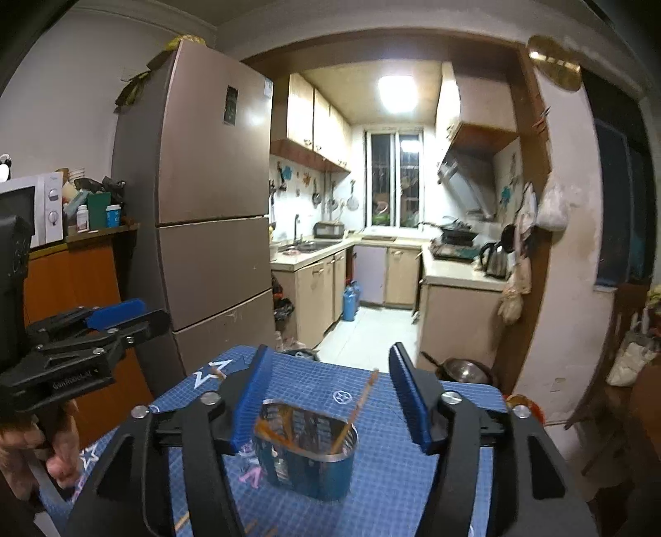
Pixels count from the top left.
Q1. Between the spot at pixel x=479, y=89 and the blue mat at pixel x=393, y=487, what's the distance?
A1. around 1.7 meters

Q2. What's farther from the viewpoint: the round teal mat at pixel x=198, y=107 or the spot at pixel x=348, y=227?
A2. This image doesn't seem to have a round teal mat in it.

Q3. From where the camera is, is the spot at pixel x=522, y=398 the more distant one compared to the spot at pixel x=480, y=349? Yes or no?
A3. no

